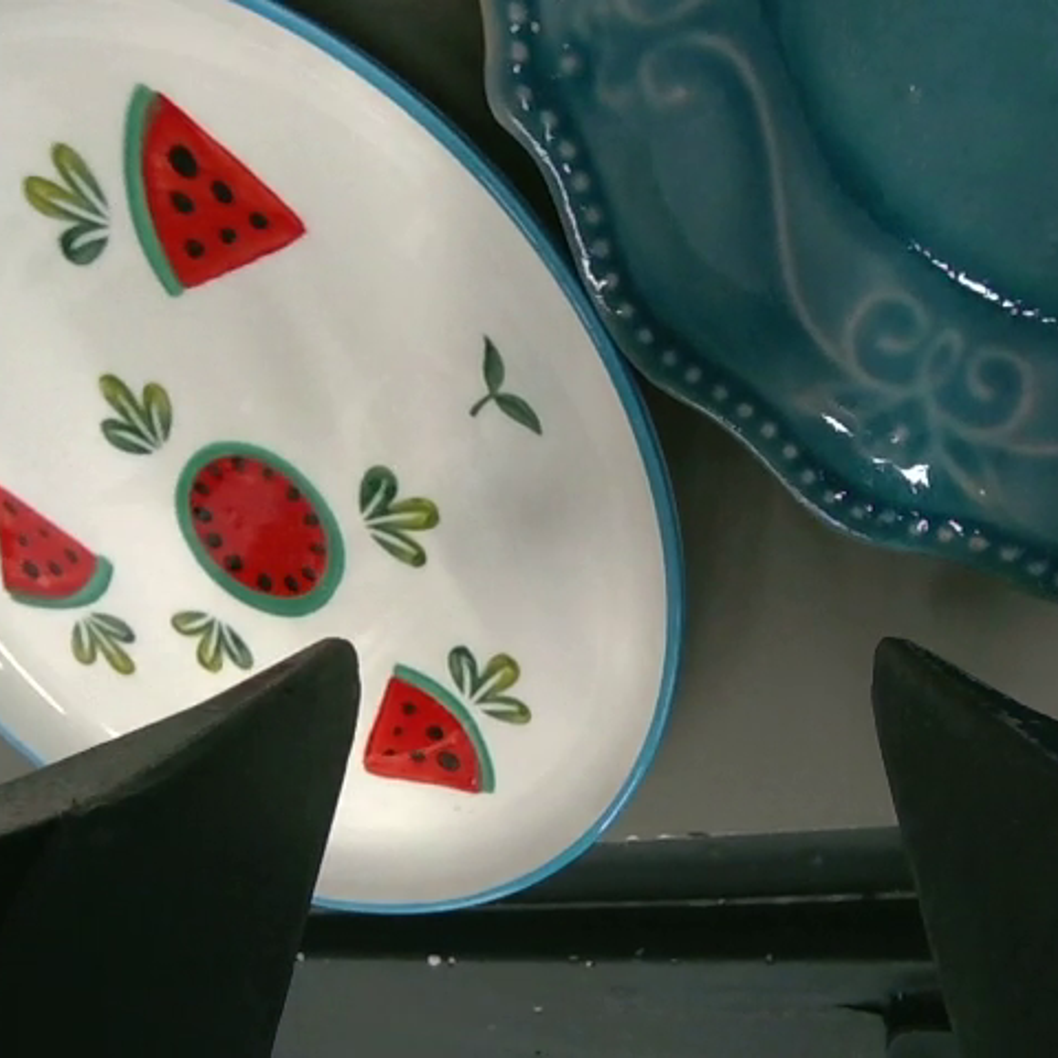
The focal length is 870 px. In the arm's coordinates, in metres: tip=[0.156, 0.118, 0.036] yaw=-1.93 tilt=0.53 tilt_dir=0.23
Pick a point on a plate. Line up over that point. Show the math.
Plate: at (276, 386)
Going straight down, the gripper lands at: (638, 616)
Offset right in the picture ≈ -0.076 m
Offset up in the picture ≈ 0.035 m
Picture right, in the arm's axes = (cos(yaw), sin(yaw)) = (cos(-1.93), sin(-1.93)) = (-0.352, -0.936)
Picture up, in the arm's axes = (-sin(yaw), cos(yaw)) = (0.936, -0.352)
Move = offset right * picture right + offset up * picture up = -0.076 * (-0.352, -0.936) + 0.035 * (0.936, -0.352) = (0.060, 0.059) m
Target = tip + move = (0.156, 0.118) + (0.060, 0.059) = (0.216, 0.177) m
Length of the move = sqrt(0.060^2 + 0.059^2) = 0.084 m
Lined up to begin with (within 0.02 m)? 0.084 >= 0.02, so no
